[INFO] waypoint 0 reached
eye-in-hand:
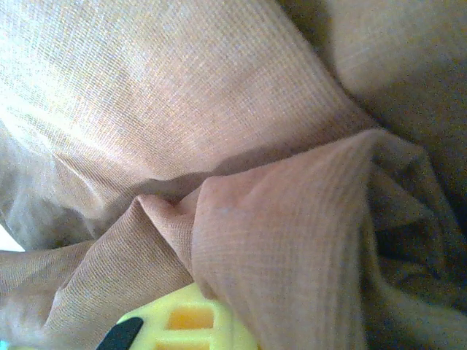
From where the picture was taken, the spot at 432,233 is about 0.063 m away.
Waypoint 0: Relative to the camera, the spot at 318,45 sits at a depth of 0.063 m.
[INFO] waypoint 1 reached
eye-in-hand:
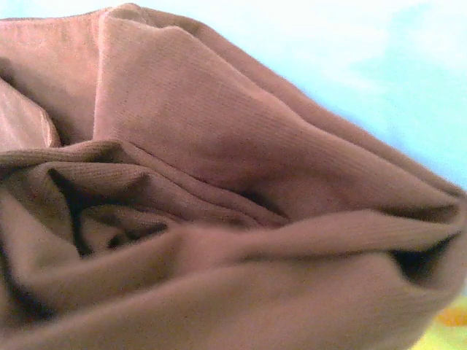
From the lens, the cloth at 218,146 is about 0.081 m away.
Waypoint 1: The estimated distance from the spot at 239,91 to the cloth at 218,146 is 0.016 m.
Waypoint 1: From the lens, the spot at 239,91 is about 0.076 m away.
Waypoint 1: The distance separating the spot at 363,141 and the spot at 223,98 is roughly 0.038 m.
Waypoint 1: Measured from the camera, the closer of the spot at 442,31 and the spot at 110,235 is the spot at 442,31.
